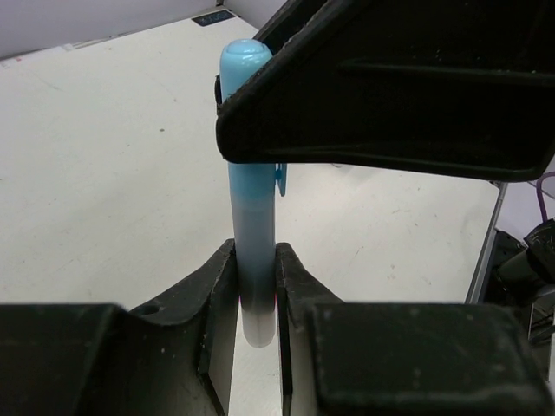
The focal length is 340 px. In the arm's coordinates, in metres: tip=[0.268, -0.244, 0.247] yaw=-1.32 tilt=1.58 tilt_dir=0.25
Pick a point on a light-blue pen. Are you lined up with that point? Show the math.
Light-blue pen: at (251, 216)
Going straight down, the gripper lands at: (200, 378)
Gap right in the picture ≈ -0.011 m (as if seen from straight overhead; perspective puts the point's pixel right of the landing spot)
Gap up in the picture ≈ -0.013 m (as if seen from straight overhead; perspective puts the point's pixel above the landing spot)
Picture right, in the arm's axes = (cos(yaw), sin(yaw)) = (cos(-1.32), sin(-1.32)) = (0.248, -0.969)
Picture up, in the arm's axes = (-sin(yaw), cos(yaw)) = (0.969, 0.248)
Move = gap right × picture right + gap up × picture up = -0.011 × (0.248, -0.969) + (-0.013) × (0.969, 0.248) = (-0.015, 0.007) m
Target = tip + move = (0.268, -0.244) + (-0.015, 0.007) = (0.253, -0.237) m
Distance to move = √((-0.015)² + 0.007²) = 0.017 m
Lined up (within 0.02 m)? 0.017 < 0.02, so yes
